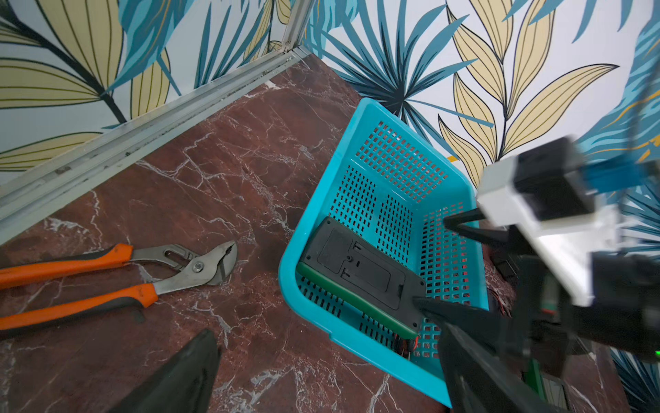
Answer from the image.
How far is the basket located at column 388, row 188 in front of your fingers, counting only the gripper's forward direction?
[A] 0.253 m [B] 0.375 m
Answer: [B]
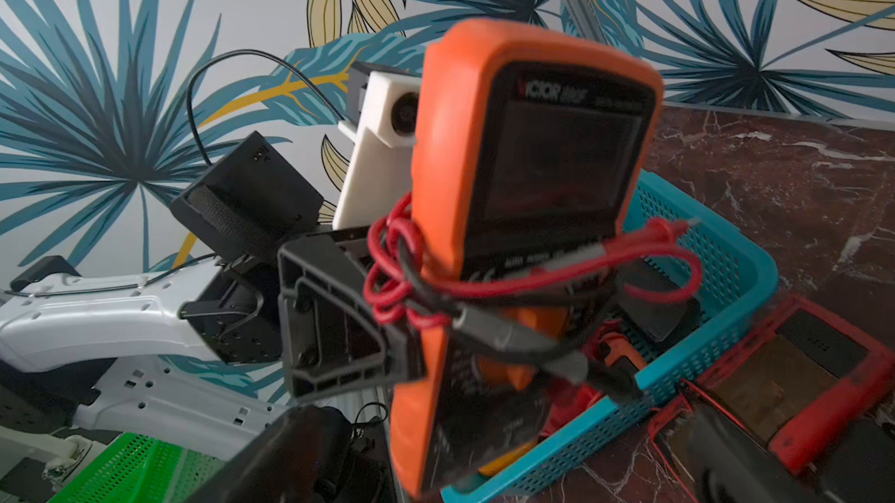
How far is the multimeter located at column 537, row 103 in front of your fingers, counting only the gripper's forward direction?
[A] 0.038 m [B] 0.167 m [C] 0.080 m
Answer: [A]
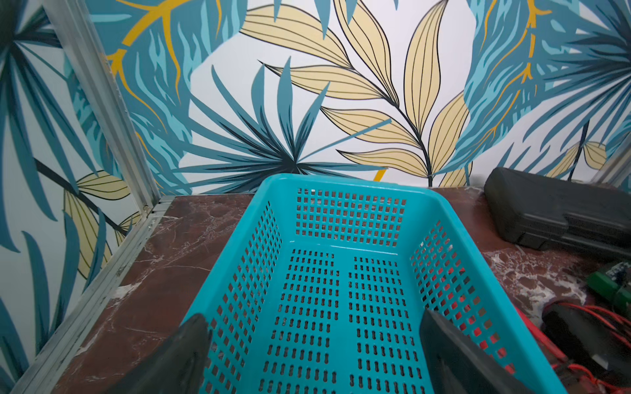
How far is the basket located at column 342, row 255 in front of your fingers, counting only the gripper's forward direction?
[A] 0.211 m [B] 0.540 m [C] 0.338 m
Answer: [A]
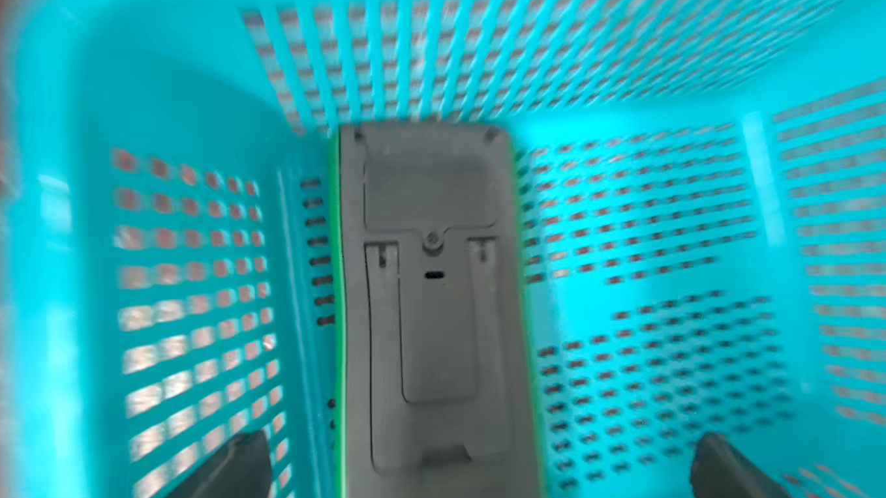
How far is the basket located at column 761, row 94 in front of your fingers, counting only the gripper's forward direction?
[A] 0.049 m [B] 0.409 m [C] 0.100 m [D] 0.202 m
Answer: [D]
